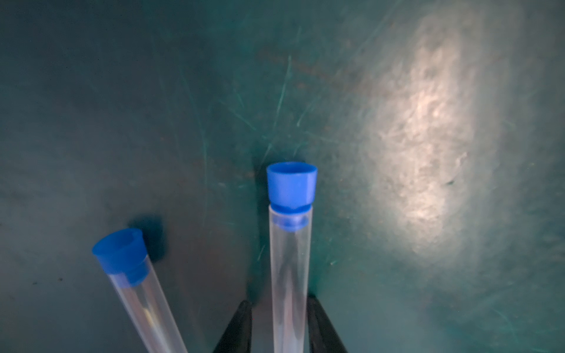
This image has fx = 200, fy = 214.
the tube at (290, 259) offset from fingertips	0.4 cm to the right, 3.3 cm up, 0.7 cm back
